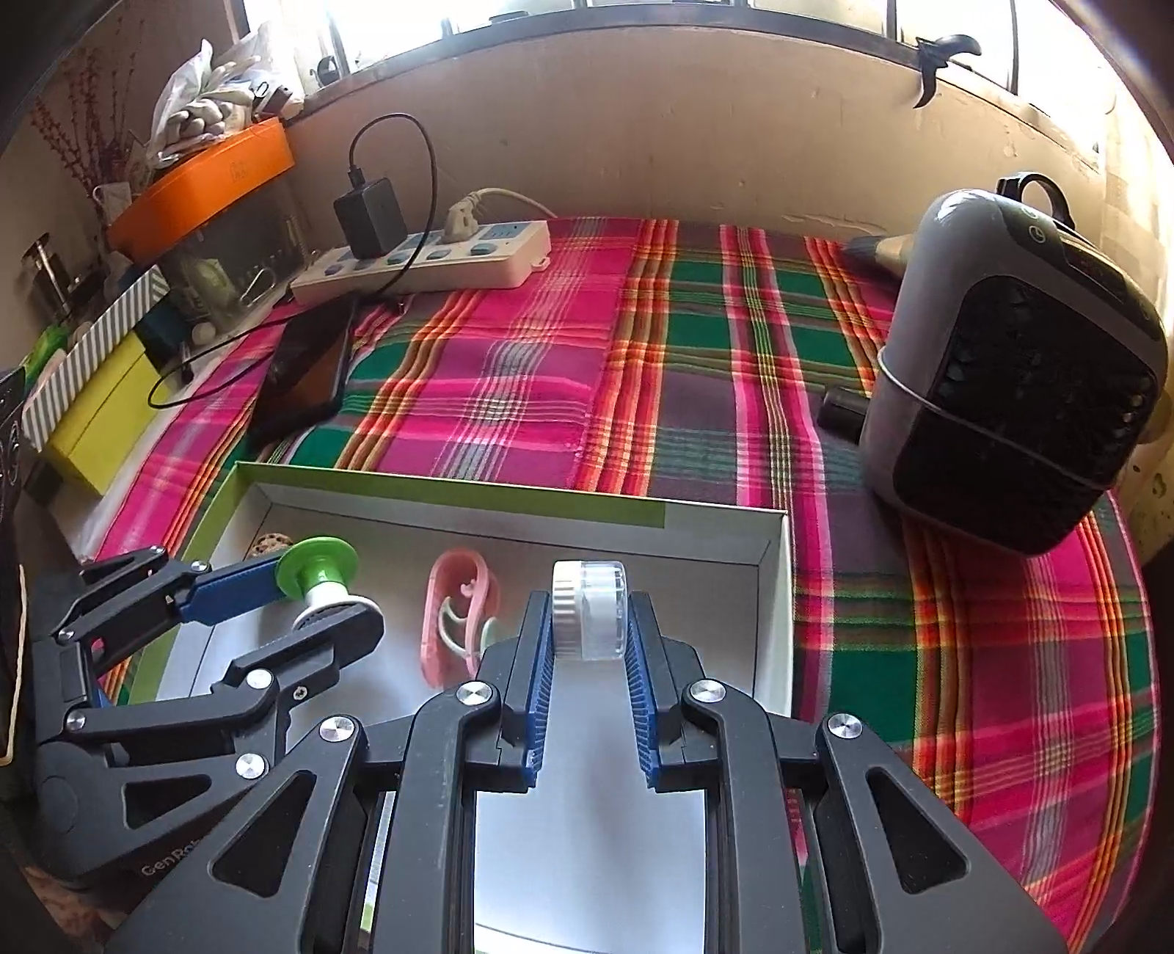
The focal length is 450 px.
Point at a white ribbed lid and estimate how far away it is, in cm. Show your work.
Position in the image: (591, 609)
Opposite edges: (589, 561), (589, 661)
Apparent size = 661 − 561 = 100 px
Physical size ≈ 2.6 cm
Depth = focal length × physical size ÷ apparent size = 450 × 2.6 ÷ 100 = 11.7 cm
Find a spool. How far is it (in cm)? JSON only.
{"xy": [318, 573], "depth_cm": 13.7}
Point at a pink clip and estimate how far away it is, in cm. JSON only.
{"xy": [459, 616], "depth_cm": 14.2}
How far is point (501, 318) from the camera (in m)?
0.271
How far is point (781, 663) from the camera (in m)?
0.105
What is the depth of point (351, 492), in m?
0.169
